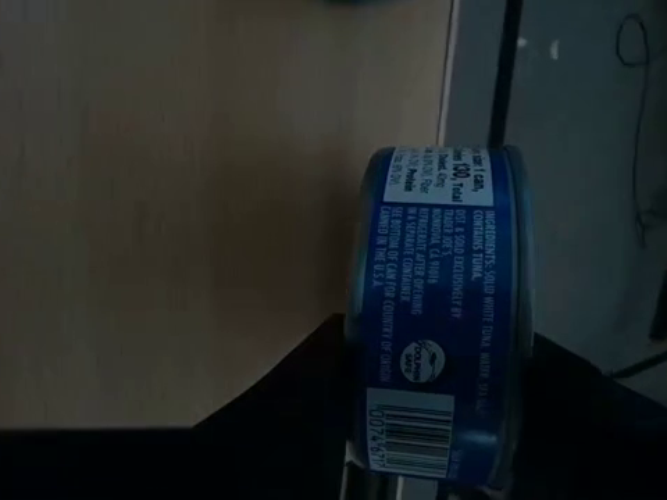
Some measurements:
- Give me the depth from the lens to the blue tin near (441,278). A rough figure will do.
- Estimated at 8 centimeters.
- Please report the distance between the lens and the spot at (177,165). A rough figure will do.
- The camera is 12 centimeters from the spot at (177,165).
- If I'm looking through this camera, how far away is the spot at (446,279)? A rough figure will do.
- 8 centimeters.
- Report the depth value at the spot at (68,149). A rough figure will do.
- Close to 11 centimeters.
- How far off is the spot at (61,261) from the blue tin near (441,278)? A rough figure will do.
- My estimate is 9 centimeters.
